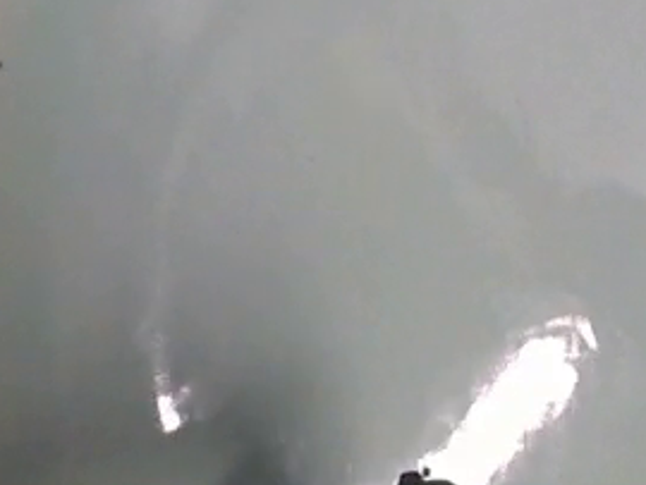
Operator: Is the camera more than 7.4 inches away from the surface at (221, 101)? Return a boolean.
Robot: false
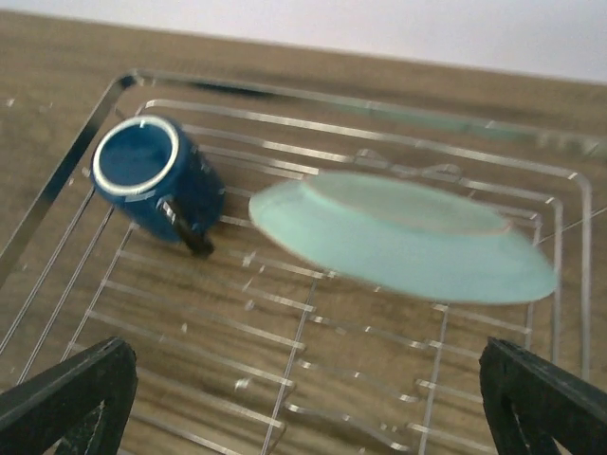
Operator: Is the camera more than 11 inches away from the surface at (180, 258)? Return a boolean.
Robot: true
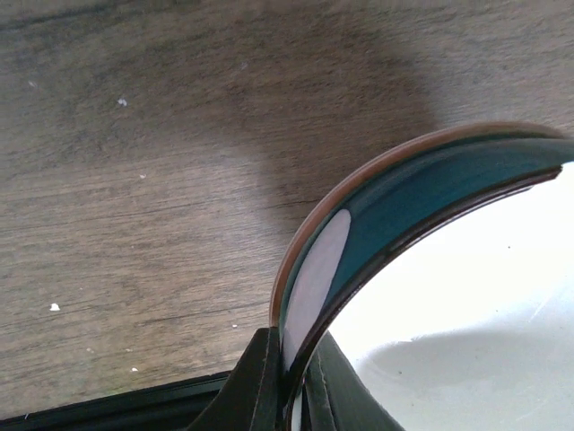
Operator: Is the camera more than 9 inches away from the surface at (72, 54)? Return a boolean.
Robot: false
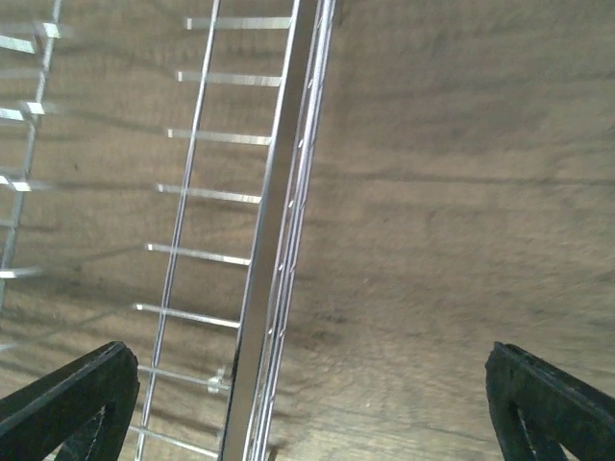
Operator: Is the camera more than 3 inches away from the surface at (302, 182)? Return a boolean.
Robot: true
